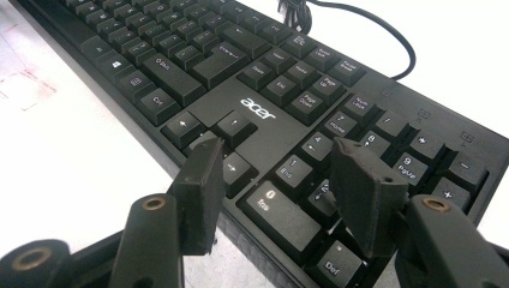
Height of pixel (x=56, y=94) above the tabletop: 0.0 inches.
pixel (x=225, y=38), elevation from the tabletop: 0.8 inches.
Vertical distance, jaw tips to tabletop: 1.2 inches.
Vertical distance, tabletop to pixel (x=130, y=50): 0.8 inches.
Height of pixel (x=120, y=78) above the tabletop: 0.7 inches.
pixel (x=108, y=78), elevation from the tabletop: 0.7 inches.
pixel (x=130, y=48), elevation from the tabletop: 0.8 inches.
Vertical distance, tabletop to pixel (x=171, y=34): 0.8 inches.
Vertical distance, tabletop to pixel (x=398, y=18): 0.0 inches.
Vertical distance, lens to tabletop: 5.0 inches.
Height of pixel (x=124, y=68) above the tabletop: 0.8 inches.
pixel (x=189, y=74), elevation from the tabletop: 0.7 inches.
